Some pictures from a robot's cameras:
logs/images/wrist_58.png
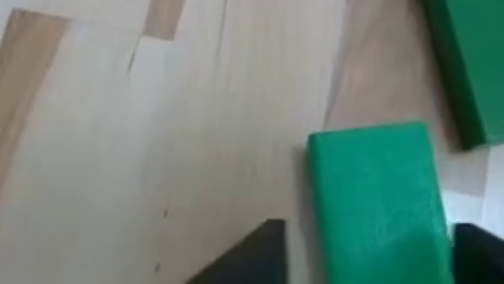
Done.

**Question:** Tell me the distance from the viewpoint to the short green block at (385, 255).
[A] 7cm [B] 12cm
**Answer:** [B]

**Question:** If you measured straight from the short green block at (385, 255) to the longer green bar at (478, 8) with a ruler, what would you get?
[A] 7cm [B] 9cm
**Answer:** [A]

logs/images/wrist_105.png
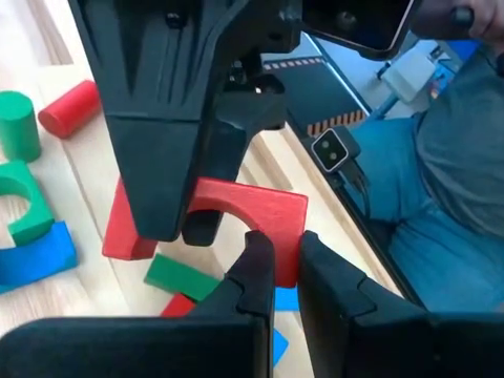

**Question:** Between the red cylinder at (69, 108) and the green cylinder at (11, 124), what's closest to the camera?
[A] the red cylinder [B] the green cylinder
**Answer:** [B]

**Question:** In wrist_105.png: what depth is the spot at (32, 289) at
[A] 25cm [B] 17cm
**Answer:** [A]

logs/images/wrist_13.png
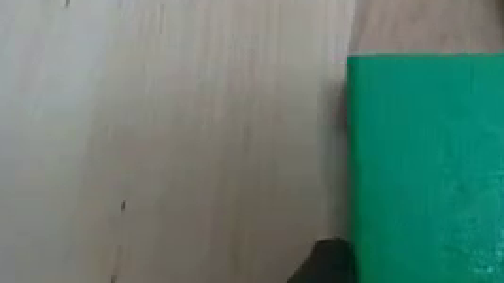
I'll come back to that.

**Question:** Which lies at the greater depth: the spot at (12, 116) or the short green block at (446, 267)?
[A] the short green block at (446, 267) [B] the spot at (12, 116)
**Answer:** [B]

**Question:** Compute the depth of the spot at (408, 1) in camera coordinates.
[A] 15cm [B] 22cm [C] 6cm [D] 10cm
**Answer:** [D]

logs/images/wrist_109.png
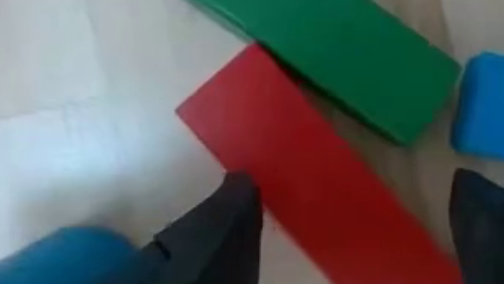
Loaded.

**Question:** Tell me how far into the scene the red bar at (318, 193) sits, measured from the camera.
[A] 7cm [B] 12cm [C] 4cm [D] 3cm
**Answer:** [B]

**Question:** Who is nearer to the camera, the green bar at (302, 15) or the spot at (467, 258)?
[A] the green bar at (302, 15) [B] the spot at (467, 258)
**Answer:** [B]

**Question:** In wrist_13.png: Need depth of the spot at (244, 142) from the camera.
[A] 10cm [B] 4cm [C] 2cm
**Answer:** [A]

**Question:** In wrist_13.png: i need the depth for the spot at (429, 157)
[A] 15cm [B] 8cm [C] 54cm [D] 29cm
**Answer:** [B]

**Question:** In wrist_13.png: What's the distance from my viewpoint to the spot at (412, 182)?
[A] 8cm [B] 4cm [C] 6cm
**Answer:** [A]

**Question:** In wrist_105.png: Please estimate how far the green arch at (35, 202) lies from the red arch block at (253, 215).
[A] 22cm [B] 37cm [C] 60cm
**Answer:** [A]

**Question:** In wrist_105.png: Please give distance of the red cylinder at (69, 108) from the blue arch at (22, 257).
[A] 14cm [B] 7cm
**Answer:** [A]

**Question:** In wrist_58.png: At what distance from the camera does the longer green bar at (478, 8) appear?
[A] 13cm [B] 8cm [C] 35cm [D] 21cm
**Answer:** [A]

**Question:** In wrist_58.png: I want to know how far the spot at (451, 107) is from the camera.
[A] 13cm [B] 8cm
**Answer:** [A]

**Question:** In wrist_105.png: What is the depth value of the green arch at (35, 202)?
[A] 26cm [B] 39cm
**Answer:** [A]

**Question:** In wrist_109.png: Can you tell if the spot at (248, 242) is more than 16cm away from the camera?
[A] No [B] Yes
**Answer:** [A]

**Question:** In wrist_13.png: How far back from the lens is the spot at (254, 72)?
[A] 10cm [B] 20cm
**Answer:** [A]

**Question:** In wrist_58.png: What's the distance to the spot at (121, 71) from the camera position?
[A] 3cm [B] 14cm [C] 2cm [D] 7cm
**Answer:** [B]

